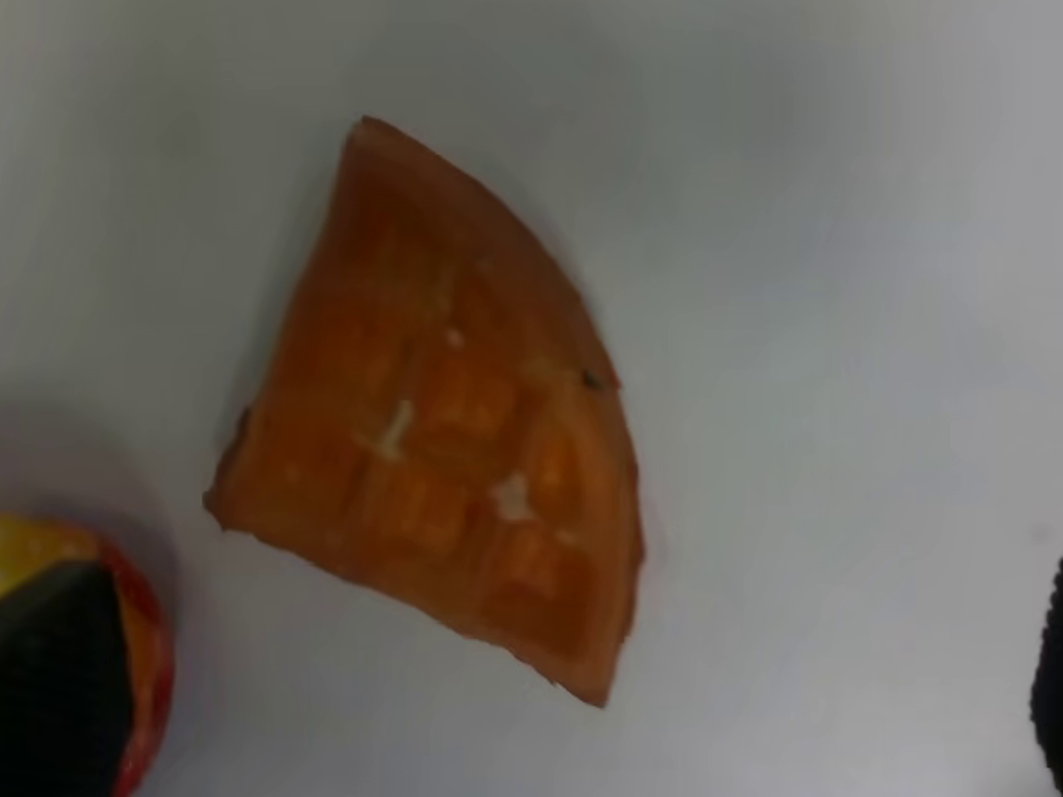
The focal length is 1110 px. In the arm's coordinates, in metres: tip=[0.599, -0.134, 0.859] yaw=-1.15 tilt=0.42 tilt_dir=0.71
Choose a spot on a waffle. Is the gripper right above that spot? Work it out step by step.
Waffle: at (434, 450)
Spot straight below the gripper: (621, 538)
Error right in the image ≈ -0.030 m
Error up in the image ≈ 0.016 m
Image right, in the arm's axes = (cos(yaw), sin(yaw)) = (cos(-1.15), sin(-1.15)) = (0.408, -0.913)
Image up, in the arm's axes = (-sin(yaw), cos(yaw)) = (0.913, 0.408)
Move = error right × image right + error up × image up = -0.030 × (0.408, -0.913) + 0.016 × (0.913, 0.408) = (0.002, 0.034) m
Goal = tip + move = (0.599, -0.134) + (0.002, 0.034) = (0.601, -0.100) m
Length of the move = √(0.002² + 0.034²) = 0.034 m
Lined up (within 0.02 m)? 0.034 ≥ 0.02, so no
